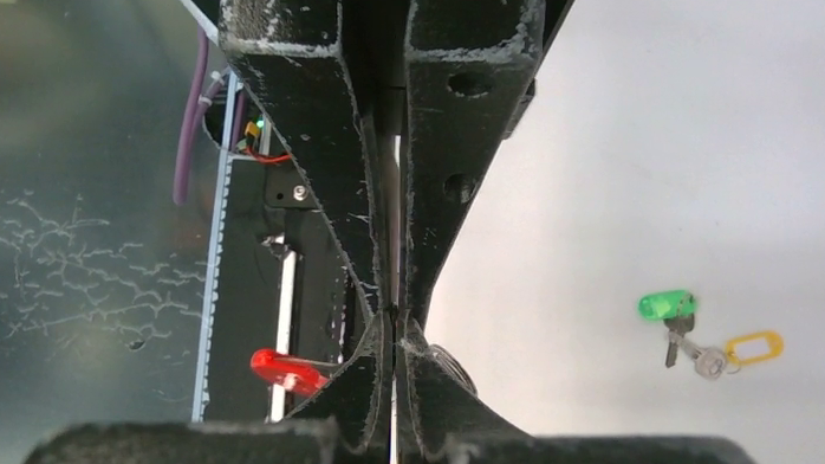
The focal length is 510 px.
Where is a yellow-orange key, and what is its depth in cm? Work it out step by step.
Location: (752, 348)
Edge pixels: (727, 355), (782, 341)
Size in the image = √((782 - 727)² + (355 - 341)²) = 57 px
Actual size ≈ 4.9 cm
Depth = focal length · actual size / size in the image = 510 · 4.9 / 57 = 43.8 cm
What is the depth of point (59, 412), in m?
0.446
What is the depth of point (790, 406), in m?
0.419
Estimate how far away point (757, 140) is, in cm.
46.0
